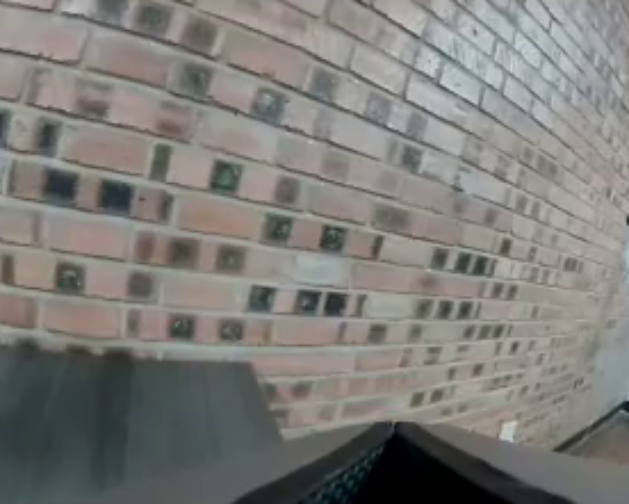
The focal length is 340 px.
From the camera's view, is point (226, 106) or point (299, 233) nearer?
point (226, 106)

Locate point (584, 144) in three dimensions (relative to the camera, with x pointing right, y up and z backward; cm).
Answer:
(81.4, 33.9, -81.8)

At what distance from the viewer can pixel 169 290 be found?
0.521 m

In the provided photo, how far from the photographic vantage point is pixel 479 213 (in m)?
0.712

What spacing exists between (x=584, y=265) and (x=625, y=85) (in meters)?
0.710

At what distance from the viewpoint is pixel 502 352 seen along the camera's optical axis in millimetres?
901

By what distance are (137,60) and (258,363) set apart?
1.651 feet

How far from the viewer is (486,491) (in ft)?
0.184

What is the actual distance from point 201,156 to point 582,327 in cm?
146.6

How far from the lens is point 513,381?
3.227 feet

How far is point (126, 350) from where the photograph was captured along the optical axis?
51.8cm

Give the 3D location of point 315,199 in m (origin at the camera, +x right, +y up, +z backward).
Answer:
(0.001, 0.086, -0.565)

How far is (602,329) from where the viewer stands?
4.054 ft

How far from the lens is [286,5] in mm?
460

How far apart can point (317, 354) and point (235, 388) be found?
18.5cm

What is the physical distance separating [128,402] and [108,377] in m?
0.062

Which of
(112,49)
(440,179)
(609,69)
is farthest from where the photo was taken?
(609,69)

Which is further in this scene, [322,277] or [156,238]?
[322,277]

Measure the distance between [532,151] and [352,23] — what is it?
55.6 centimetres

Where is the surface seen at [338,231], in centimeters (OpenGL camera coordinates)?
(4.0, 3.5, -59.6)

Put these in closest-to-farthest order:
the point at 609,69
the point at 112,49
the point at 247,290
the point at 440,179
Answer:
the point at 112,49 < the point at 247,290 < the point at 440,179 < the point at 609,69

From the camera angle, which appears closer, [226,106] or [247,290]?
[226,106]

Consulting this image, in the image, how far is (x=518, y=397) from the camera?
102.9 centimetres
